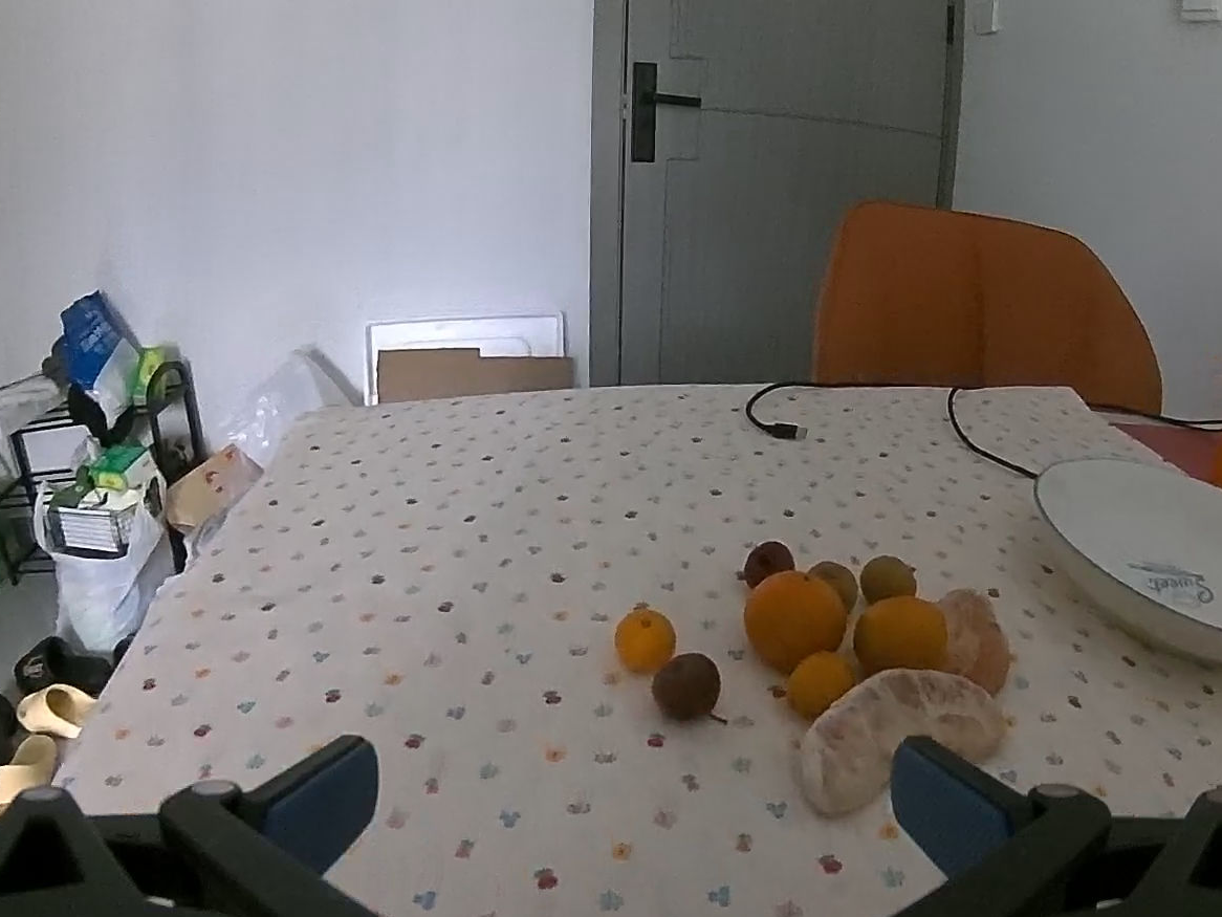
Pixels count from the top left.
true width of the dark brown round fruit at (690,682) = 2.5 cm
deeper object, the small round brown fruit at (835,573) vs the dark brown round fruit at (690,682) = the small round brown fruit
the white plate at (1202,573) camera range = 38.6 cm
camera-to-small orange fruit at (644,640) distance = 30.8 cm
